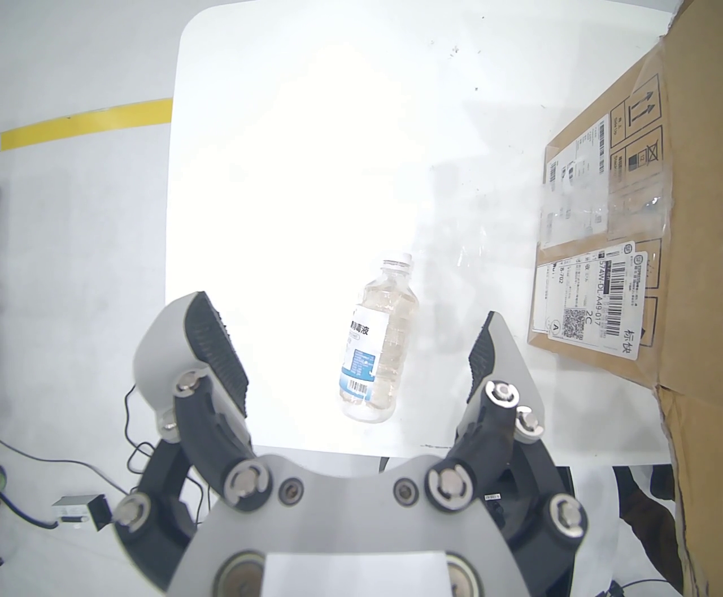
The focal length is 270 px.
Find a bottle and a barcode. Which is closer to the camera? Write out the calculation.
Bottle: pixel (377, 342), depth ≈ 26.7 cm
Barcode: pixel (618, 268), depth ≈ 18.8 cm
Compare the depths: 18.8 < 26.7
Answer: barcode
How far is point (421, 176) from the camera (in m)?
0.328
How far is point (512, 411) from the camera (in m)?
0.080
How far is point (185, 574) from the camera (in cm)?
4.6
